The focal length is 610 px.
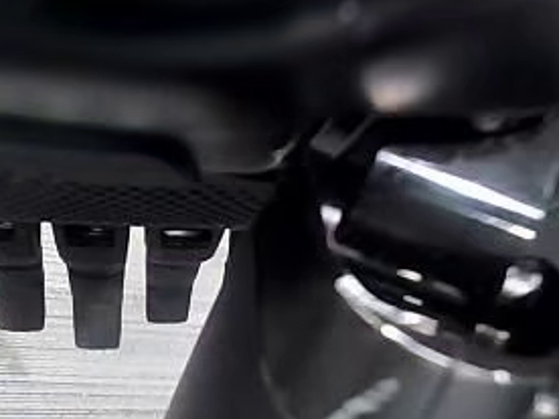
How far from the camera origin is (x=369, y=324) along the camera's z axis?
0.073 m

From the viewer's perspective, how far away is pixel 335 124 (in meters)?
0.071

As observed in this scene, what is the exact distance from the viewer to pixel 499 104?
0.069 metres

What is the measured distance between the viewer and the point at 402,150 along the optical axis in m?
0.074

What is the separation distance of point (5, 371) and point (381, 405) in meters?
0.571

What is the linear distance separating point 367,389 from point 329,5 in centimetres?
4.2

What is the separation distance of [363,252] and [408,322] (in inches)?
0.40

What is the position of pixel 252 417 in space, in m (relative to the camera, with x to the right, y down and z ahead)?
(-0.003, 0.028, 0.081)

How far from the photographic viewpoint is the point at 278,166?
0.248 ft

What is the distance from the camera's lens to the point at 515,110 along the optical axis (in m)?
0.071

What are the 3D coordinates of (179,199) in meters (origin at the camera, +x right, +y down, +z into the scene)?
(-0.013, -0.001, 0.080)

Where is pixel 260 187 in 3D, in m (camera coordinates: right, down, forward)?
(-0.002, -0.003, 0.078)

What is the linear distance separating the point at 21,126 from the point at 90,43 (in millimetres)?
12

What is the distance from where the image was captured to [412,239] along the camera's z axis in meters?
0.079

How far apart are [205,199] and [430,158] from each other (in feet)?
0.087

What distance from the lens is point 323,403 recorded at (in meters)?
0.075

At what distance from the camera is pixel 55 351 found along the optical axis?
23.05 inches
